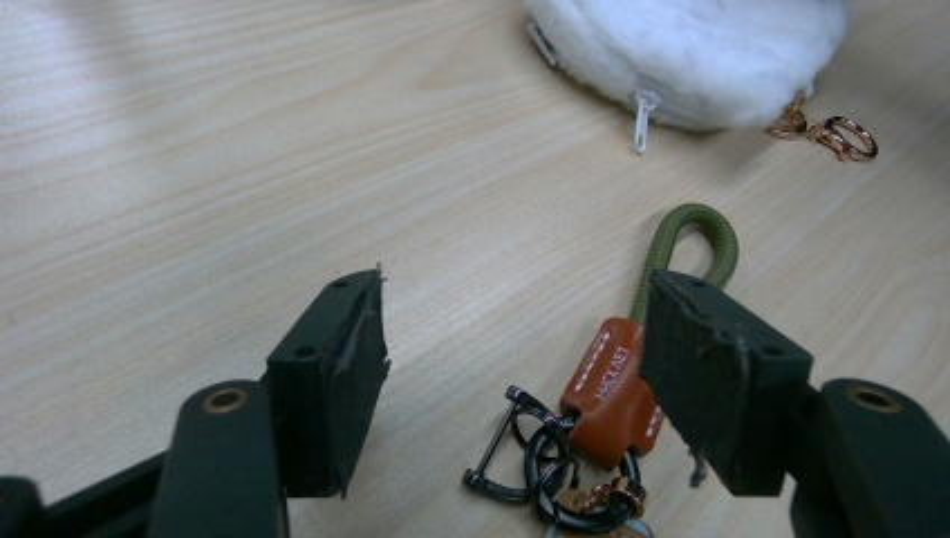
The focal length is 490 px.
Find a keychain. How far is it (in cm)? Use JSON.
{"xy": [606, 429], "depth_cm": 11.6}
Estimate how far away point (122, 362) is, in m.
0.11
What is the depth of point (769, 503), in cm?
12.5
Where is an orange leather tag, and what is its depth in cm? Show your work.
Location: (608, 397)
Edges: (594, 338), (623, 454)
Apparent span = √((623 - 594)² + (454 - 338)²) = 120 px
True span ≈ 3.0 cm
Depth = focal length × true span / apparent span = 490 × 3.0 / 120 = 12.2 cm
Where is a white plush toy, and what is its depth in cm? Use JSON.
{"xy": [704, 61], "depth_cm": 18.6}
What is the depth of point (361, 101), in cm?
17.7
